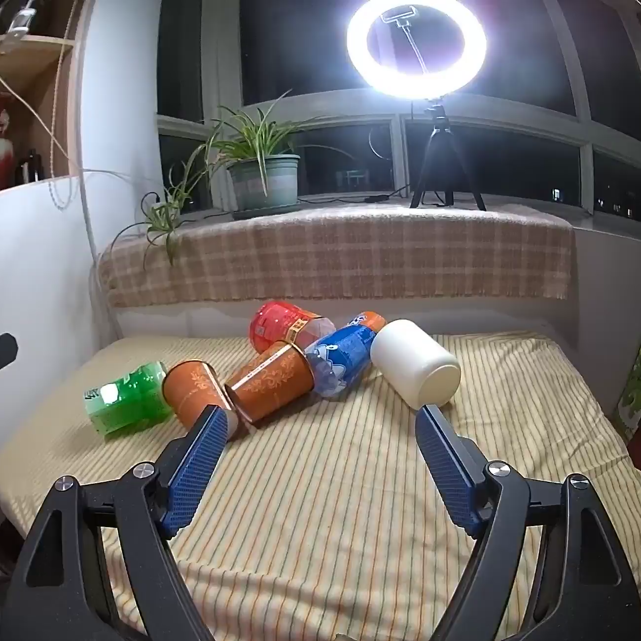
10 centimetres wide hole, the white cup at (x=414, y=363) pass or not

Yes

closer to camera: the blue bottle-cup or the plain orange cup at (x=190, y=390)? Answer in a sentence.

Looking at the blue bottle-cup and the plain orange cup at (x=190, y=390), what sits nearer the lens is the plain orange cup.

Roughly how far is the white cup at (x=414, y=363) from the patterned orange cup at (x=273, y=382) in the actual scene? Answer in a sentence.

The patterned orange cup at (x=273, y=382) lies at a distance from the white cup at (x=414, y=363) of about 14.6 centimetres.

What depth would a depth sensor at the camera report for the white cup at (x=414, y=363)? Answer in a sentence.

The distance between the camera and the white cup at (x=414, y=363) comes out to 29.5 centimetres.

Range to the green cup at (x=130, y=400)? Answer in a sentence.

The green cup at (x=130, y=400) has a depth from the camera of 29.7 centimetres.

